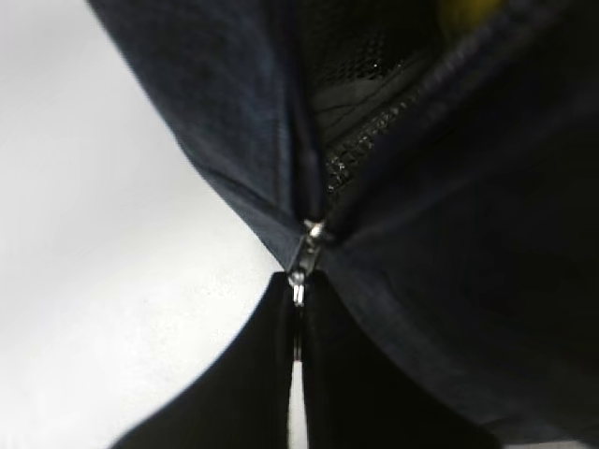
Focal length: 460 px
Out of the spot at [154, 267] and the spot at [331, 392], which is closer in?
It looks like the spot at [331, 392] is nearer.

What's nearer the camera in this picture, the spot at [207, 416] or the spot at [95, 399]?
That's the spot at [207, 416].

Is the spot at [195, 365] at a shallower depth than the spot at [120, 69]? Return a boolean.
True

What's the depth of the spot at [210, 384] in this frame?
The spot at [210, 384] sits about 7.1 centimeters away.

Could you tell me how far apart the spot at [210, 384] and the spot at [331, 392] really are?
I get 1.9 centimeters.

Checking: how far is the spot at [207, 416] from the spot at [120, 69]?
~20.9 centimeters

